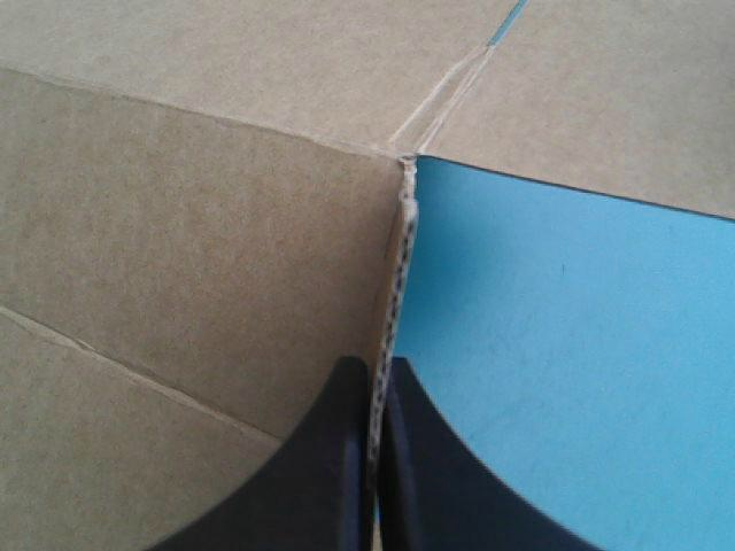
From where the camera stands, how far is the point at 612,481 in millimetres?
348

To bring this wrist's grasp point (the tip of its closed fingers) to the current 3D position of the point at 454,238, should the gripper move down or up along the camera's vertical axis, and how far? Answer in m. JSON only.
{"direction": "up", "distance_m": 0.039}

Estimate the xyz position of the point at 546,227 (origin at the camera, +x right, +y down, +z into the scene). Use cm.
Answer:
(12.4, -1.5, 39.3)

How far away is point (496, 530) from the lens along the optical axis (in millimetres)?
63

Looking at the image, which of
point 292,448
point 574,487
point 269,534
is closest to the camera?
point 269,534

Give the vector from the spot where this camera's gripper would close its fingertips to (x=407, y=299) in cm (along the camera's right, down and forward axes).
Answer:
(2.5, 0.0, 24.2)

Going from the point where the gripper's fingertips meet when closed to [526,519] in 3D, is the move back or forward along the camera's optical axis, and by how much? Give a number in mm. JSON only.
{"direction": "back", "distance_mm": 56}

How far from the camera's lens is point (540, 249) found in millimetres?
388

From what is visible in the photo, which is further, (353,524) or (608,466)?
(608,466)

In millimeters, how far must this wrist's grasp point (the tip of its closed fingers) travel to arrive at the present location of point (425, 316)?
244

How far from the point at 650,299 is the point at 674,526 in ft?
0.460

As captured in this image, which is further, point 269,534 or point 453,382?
point 453,382

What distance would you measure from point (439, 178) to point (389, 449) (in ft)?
1.043

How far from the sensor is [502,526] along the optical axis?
0.064 metres

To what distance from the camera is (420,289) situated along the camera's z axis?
1.207 feet

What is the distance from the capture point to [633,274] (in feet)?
1.284

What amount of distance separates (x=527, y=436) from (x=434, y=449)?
293mm

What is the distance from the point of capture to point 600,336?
0.375 m

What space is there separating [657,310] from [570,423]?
0.101 meters

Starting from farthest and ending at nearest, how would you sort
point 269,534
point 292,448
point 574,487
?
1. point 574,487
2. point 292,448
3. point 269,534

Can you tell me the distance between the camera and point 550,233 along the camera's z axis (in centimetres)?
39.2

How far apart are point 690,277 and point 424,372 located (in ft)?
0.662

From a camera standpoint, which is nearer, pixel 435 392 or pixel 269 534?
pixel 269 534

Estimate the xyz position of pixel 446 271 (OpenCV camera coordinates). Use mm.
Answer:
(53, 15, 374)

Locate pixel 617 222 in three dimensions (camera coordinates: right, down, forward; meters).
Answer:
(0.176, -0.019, 0.401)

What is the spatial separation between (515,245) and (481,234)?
24 millimetres

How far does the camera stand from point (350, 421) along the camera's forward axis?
91 millimetres
